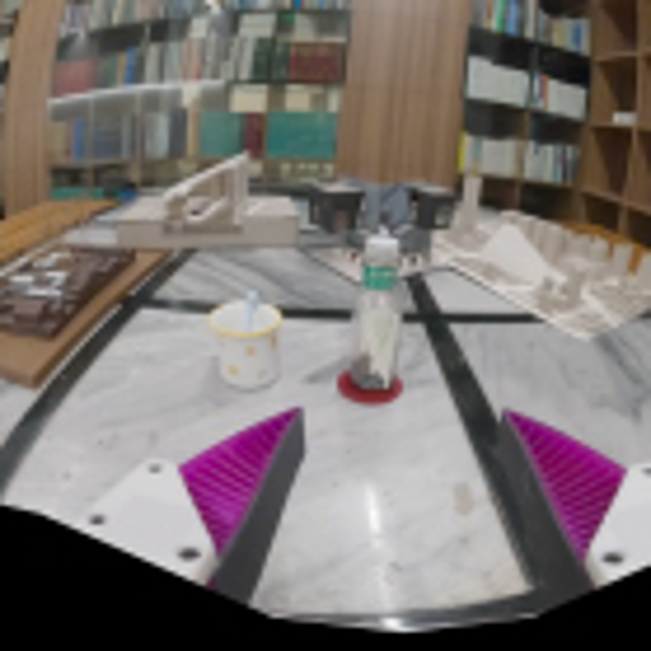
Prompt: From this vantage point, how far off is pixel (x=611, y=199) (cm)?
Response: 207 centimetres

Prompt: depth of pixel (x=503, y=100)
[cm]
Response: 213 centimetres

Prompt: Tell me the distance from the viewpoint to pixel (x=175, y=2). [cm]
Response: 191 centimetres

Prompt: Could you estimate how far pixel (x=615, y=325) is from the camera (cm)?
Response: 71 centimetres

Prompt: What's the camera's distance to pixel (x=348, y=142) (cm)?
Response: 230 centimetres

